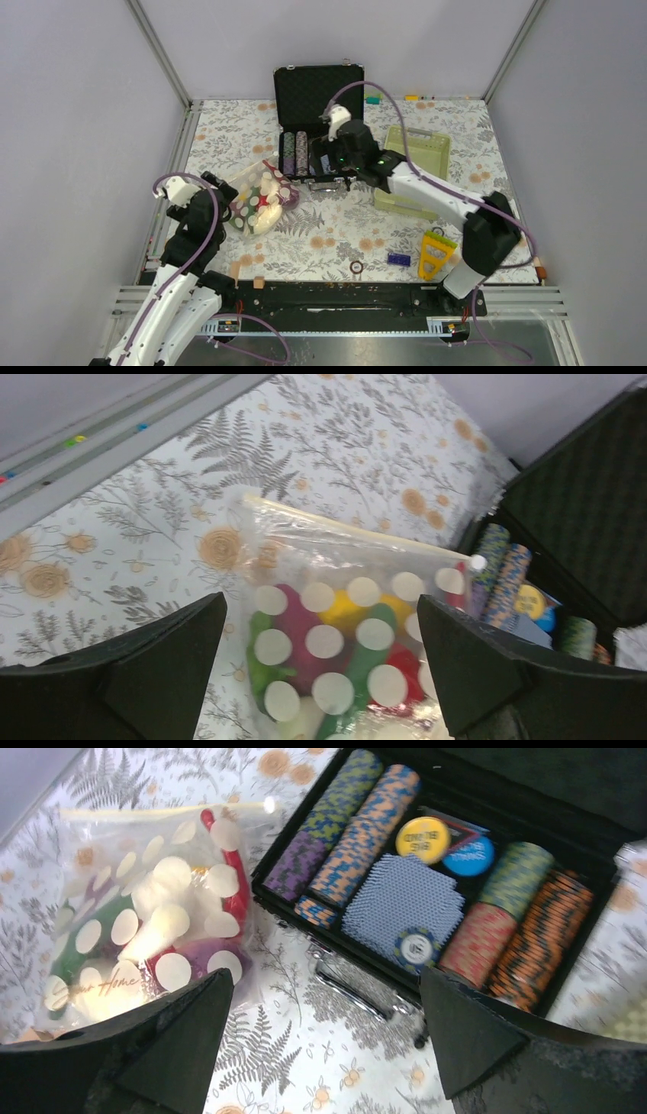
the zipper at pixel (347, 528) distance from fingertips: 0.197 meters.
